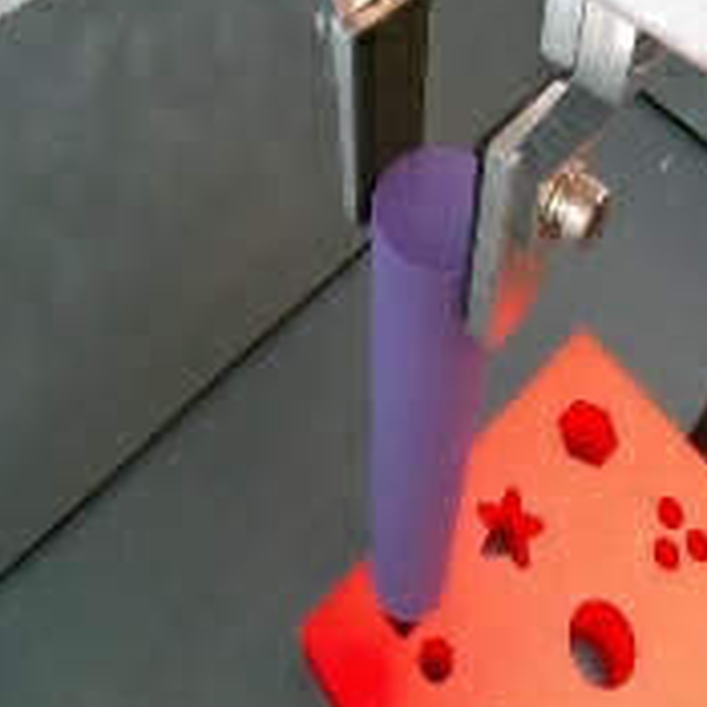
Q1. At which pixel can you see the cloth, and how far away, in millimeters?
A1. not in frame

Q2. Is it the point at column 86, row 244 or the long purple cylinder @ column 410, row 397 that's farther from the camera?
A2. the point at column 86, row 244

